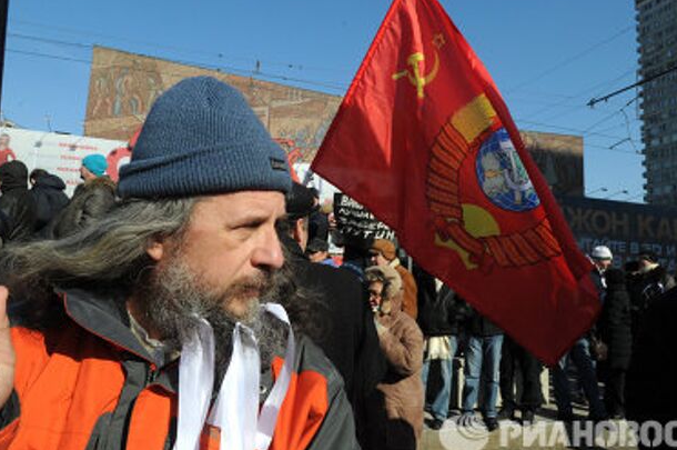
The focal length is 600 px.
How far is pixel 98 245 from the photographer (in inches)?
62.2

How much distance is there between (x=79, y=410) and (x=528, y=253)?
236cm

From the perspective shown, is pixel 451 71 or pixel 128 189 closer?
pixel 128 189

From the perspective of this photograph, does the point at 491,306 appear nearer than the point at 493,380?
Yes

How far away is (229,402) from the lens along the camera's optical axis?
1.25 metres

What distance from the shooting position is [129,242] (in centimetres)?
155

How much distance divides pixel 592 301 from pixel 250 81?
22.0 meters

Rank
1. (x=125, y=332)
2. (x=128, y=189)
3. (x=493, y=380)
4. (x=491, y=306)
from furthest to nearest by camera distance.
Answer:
(x=493, y=380)
(x=491, y=306)
(x=128, y=189)
(x=125, y=332)

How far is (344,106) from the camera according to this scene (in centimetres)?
347

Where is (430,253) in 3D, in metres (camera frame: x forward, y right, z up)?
(3.17, 0.48, -0.15)

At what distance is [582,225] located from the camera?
17.7 metres

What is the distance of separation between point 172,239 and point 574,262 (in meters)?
2.11

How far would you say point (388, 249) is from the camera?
185 inches

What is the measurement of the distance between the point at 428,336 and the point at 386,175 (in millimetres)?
3700

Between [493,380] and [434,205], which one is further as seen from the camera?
[493,380]

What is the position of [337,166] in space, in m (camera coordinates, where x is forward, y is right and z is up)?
(3.39, 0.00, 0.33)

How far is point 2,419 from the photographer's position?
44.5 inches

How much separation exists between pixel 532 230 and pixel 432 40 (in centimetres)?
126

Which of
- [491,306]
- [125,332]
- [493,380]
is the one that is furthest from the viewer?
[493,380]

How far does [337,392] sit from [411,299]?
3578mm

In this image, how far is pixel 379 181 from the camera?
3369 millimetres

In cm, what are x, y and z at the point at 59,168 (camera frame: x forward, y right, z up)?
(1291, -609, 124)

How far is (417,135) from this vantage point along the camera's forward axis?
132 inches
